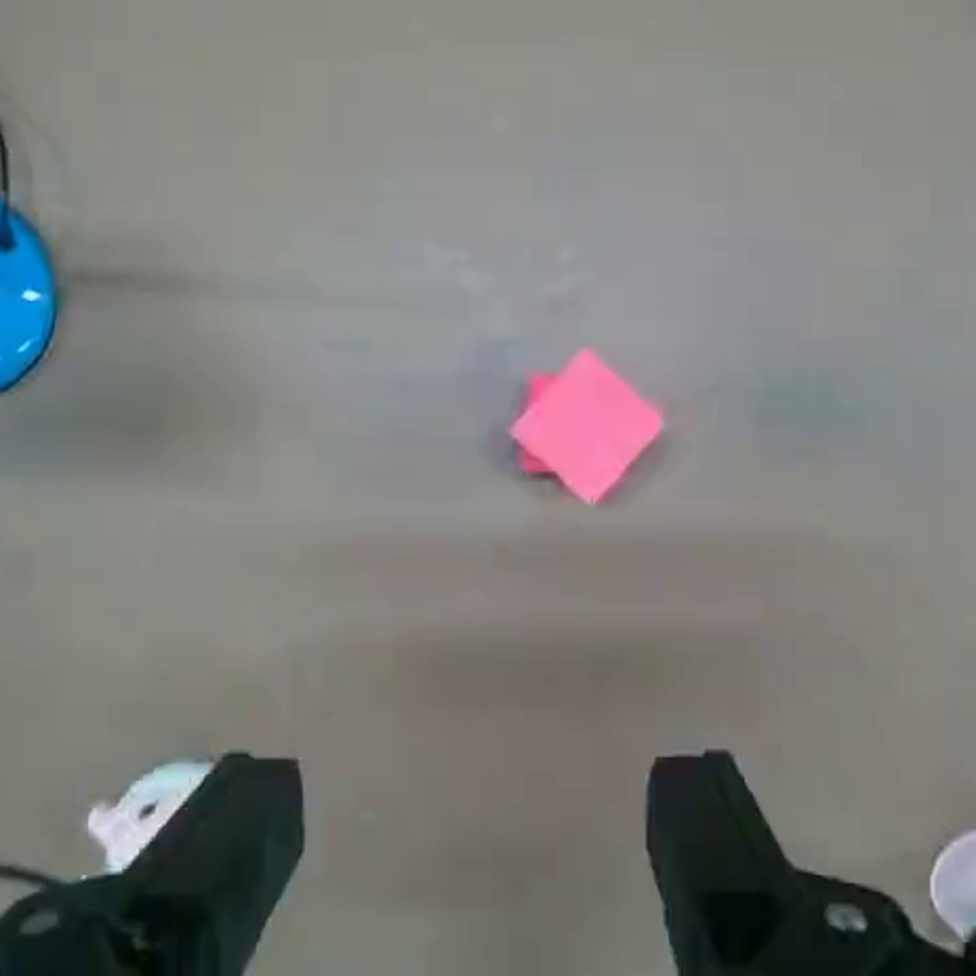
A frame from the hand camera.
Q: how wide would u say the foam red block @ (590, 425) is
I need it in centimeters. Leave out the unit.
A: 5.9
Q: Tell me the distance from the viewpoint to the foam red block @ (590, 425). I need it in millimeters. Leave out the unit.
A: 431
